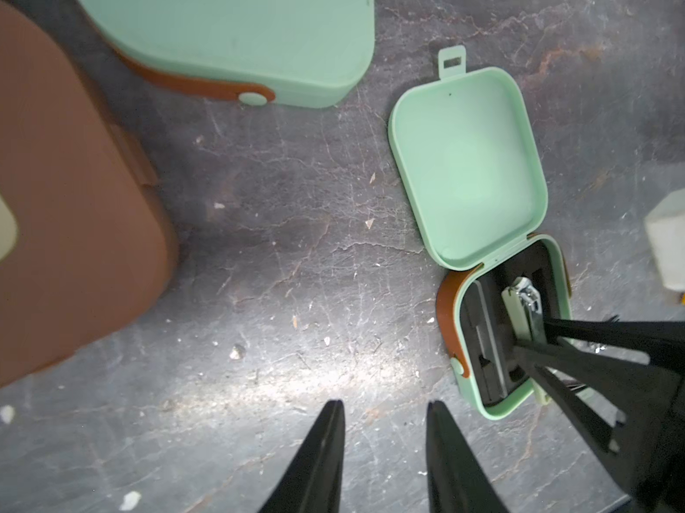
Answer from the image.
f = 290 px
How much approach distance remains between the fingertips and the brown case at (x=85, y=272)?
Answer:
0.022 meters.
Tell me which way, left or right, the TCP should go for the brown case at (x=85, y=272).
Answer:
Left.
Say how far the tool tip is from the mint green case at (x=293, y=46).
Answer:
0.137 meters.
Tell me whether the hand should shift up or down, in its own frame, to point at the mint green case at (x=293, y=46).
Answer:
Up.
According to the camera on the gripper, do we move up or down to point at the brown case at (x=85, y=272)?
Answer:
Up.
